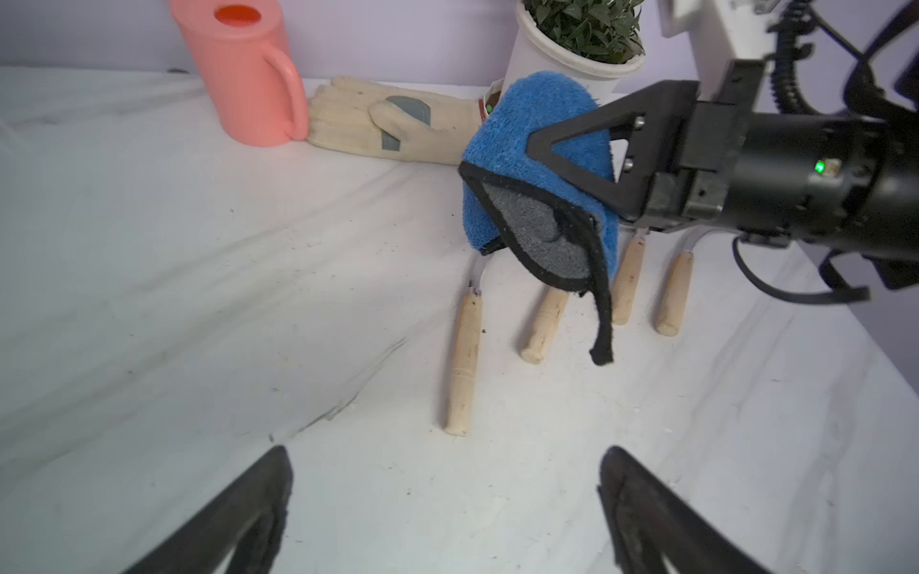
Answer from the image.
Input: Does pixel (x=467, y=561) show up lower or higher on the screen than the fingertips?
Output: lower
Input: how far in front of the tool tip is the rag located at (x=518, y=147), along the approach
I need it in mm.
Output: 161 millimeters
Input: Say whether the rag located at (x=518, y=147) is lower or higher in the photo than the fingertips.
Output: higher
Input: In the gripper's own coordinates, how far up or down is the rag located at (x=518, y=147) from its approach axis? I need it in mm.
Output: up 66 millimeters
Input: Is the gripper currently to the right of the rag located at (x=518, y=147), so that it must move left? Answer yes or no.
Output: no
